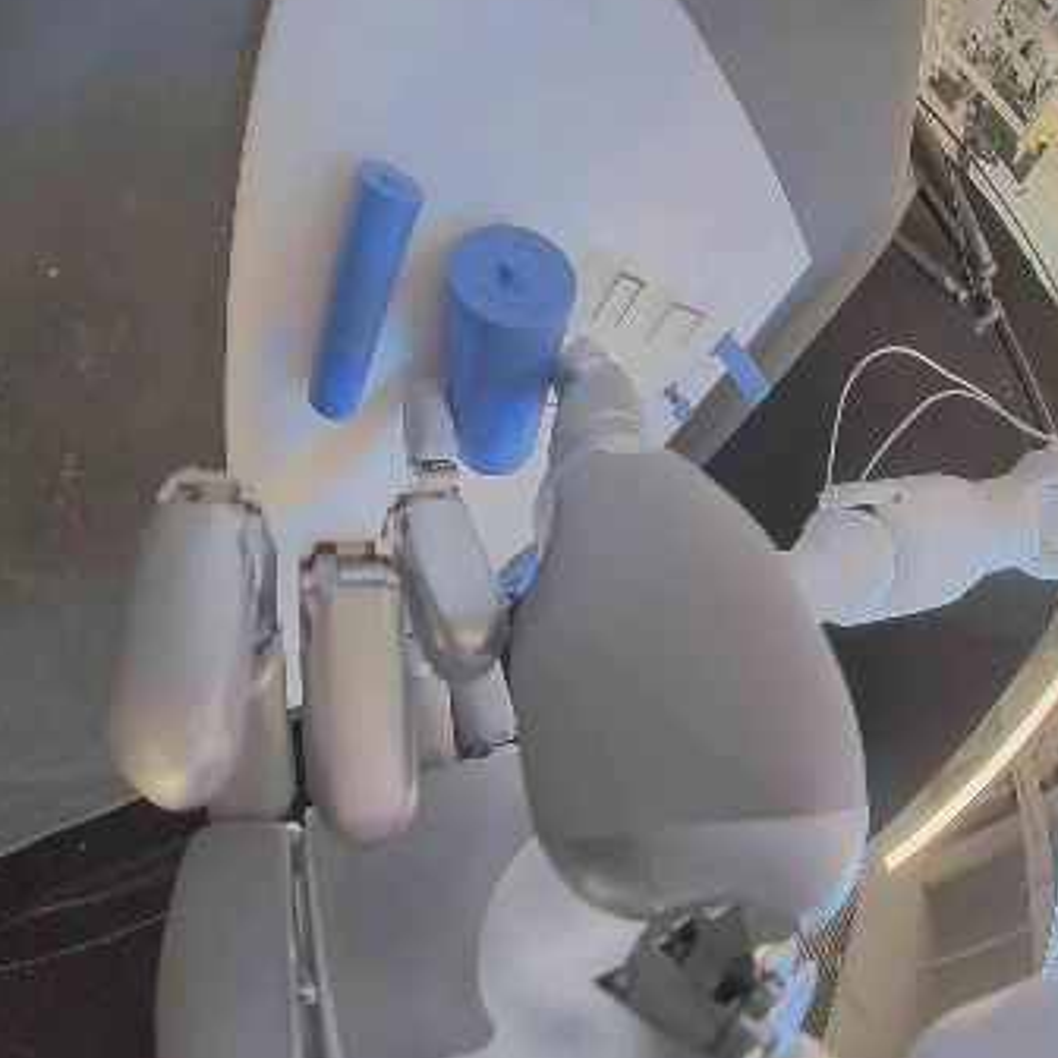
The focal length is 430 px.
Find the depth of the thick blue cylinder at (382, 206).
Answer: Approx. 0.072 metres.
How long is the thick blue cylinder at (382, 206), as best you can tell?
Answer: Approx. 0.050 metres.
